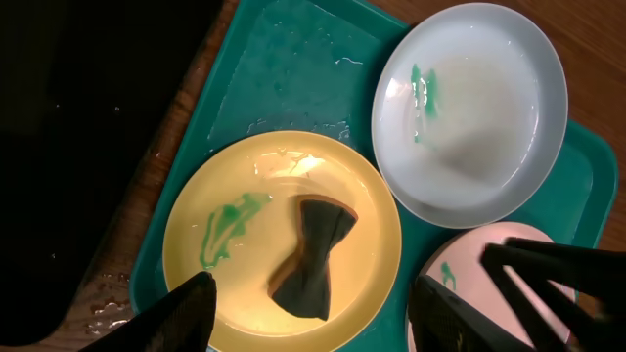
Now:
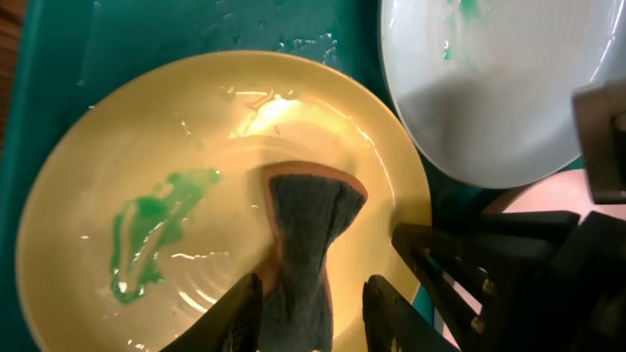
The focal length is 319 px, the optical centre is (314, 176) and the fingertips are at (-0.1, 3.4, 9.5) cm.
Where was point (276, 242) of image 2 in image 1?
[300, 243]
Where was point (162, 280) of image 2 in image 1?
[228, 258]
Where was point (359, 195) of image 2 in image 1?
[352, 216]
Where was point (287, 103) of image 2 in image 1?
[315, 159]
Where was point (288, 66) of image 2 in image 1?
[316, 140]
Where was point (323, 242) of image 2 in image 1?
[328, 243]
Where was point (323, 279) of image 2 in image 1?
[326, 269]
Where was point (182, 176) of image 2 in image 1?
[250, 195]
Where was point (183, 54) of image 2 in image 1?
[261, 128]
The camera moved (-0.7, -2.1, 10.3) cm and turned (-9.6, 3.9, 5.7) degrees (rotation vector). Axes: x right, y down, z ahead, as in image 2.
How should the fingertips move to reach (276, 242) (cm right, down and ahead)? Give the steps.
Match in image 1: (300, 243)
Lens distortion: small
With the camera's turn undone = (300, 243) rotated by (9.6, -3.9, -5.7) degrees = (283, 191)
Parallax in y = 191 − 242 = -51 px
Pixels from centre = 191 − 176 = 15 px
Depth = (focal length × move down − pixels from centre × move ahead) / parallax = (319 × (-2.1) − 15 × 10.3) / (-51) = (-669.9 − 154.5) / (-51) = -824.4 / (-51) = 16.2 cm
Right of the camera = (x − centre x) × depth / focal length = (276 − 314) × 16.2 / 319 = -1.9 cm
Down from the camera = (y − centre y) × depth / focal length = (242 − 176) × 16.2 / 319 = 3.4 cm
Offset = (right, down, depth) − fingertips = (-1.9, 3.4, 16.2) − (-0.1, 3.4, 9.5) = (-1.8, 0.0, 6.7) cm
Between the fingers? no
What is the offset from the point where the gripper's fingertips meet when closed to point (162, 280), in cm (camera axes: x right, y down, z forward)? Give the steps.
Match in image 1: (228, 258)
Lens distortion: small
With the camera's turn undone = (228, 258) rotated by (9.6, -3.9, -5.7) degrees = (213, 213)
Parallax in y = 213 − 280 = -67 px
Pixels from centre = 213 − 176 = 37 px
Depth = (focal length × move down − pixels from centre × move ahead) / parallax = (319 × (-2.1) − 37 × 10.3) / (-67) = (-669.9 − 381.1) / (-67) = -1051 / (-67) = 15.7 cm
Right of the camera = (x − centre x) × depth / focal length = (162 − 314) × 15.7 / 319 = -7.5 cm
Down from the camera = (y − centre y) × depth / focal length = (280 − 176) × 15.7 / 319 = 5.1 cm
Offset = (right, down, depth) − fingertips = (-7.5, 5.1, 15.7) − (-0.1, 3.4, 9.5) = (-7.4, 1.7, 6.2) cm
Between the fingers? no
